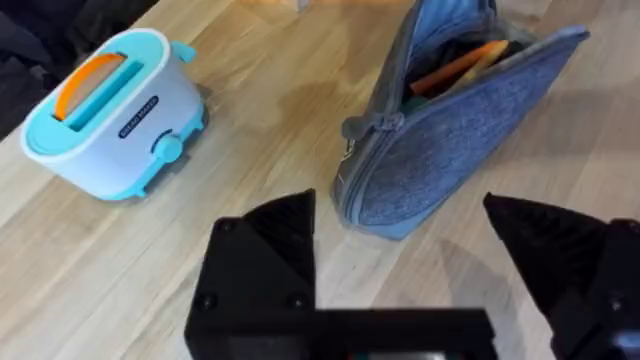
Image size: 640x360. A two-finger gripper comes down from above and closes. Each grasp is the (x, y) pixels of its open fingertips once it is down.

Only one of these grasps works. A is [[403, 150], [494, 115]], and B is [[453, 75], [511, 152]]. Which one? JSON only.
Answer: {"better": "B", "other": "too_narrow"}

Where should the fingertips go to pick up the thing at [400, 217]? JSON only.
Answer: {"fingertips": [[441, 86], [499, 148]]}

